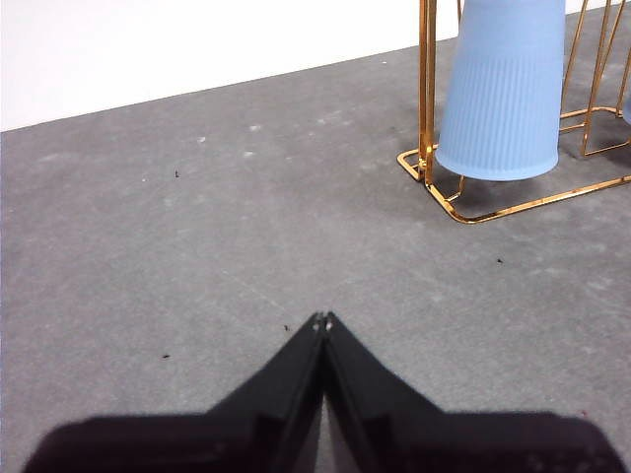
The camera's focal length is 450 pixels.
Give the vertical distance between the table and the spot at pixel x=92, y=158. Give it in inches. about 0.0 in
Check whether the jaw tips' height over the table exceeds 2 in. yes
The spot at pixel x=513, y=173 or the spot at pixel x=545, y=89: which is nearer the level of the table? the spot at pixel x=513, y=173
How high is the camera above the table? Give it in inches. about 8.0 in
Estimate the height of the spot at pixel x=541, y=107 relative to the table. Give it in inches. about 3.4 in
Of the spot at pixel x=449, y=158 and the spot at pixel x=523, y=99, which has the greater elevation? the spot at pixel x=523, y=99
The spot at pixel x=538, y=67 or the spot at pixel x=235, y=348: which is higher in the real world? the spot at pixel x=538, y=67
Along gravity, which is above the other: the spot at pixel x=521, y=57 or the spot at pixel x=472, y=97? the spot at pixel x=521, y=57
